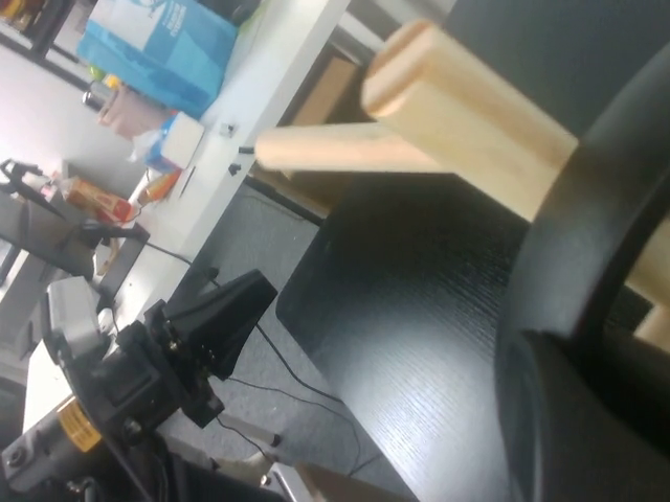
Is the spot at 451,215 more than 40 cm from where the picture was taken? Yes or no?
Yes.
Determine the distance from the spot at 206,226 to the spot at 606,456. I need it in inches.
39.0 in.
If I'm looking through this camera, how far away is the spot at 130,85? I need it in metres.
1.308 m.
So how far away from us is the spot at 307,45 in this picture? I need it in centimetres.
100.9 cm.
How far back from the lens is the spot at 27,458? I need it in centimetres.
40.6 cm.
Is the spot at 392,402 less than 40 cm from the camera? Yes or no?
No.
